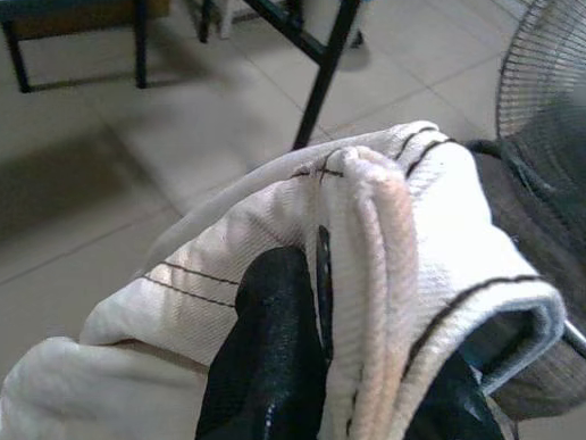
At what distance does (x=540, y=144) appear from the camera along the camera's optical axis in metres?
0.649

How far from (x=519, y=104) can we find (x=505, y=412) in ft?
1.494

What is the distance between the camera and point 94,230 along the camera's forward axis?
3.208 feet

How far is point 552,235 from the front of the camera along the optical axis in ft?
2.460

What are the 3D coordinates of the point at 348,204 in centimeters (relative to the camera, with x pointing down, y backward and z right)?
(-0.2, -6.0, 0.7)

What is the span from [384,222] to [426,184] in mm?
19

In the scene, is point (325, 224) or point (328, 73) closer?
point (325, 224)

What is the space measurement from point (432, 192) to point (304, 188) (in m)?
0.027

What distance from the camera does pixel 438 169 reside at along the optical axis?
0.078 metres

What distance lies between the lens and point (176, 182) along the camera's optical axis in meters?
1.111

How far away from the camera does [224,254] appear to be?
108mm

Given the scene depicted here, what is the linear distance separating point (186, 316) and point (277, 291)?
50 mm

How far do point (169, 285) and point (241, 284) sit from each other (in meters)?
0.043

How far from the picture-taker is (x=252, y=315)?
0.217 ft

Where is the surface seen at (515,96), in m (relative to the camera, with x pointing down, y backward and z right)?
(-0.172, -0.649, 0.310)

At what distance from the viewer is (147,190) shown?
107.4cm

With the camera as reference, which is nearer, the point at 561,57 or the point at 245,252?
the point at 245,252

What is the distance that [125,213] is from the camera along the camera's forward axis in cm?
102.2

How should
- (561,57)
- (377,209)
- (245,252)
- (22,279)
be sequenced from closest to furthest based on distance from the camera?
(377,209) → (245,252) → (561,57) → (22,279)

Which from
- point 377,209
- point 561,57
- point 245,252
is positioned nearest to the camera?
point 377,209

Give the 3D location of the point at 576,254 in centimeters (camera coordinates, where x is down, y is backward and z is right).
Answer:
(5.6, -74.1, 45.7)

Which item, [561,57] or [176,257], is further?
[561,57]

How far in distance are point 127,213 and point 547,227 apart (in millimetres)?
833
